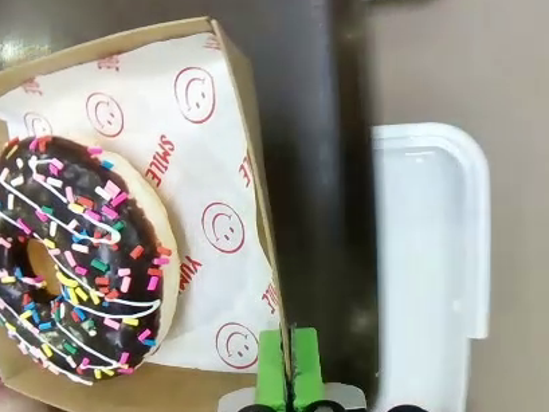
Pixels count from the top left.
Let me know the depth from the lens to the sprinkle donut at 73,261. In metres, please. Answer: Around 0.163 m.
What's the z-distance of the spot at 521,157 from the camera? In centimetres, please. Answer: I'd say 37.1 cm.
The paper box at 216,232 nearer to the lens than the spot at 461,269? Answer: yes
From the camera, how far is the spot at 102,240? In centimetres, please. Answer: It's about 15.8 cm away.
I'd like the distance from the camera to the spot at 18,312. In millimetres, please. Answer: It's roughly 183 mm from the lens.
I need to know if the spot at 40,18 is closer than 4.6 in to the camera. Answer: no
